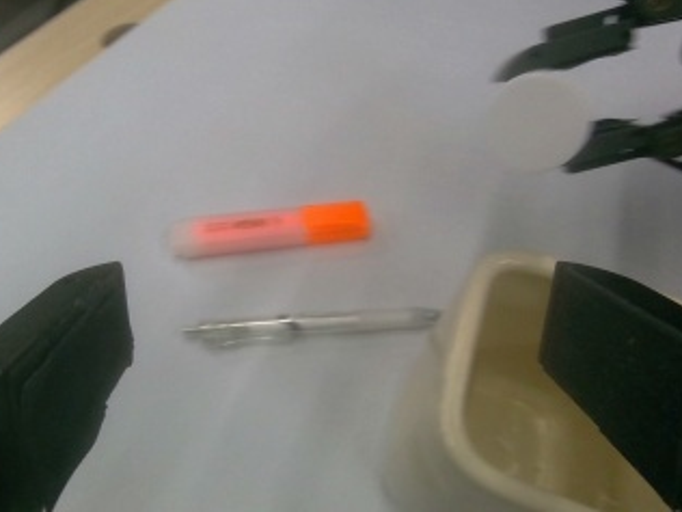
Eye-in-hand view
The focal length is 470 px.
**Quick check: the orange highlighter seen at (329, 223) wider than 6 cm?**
Nope.

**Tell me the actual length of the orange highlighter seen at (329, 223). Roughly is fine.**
It comes to about 12 cm.

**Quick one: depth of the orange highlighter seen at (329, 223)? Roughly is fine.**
Estimated at 28 cm.

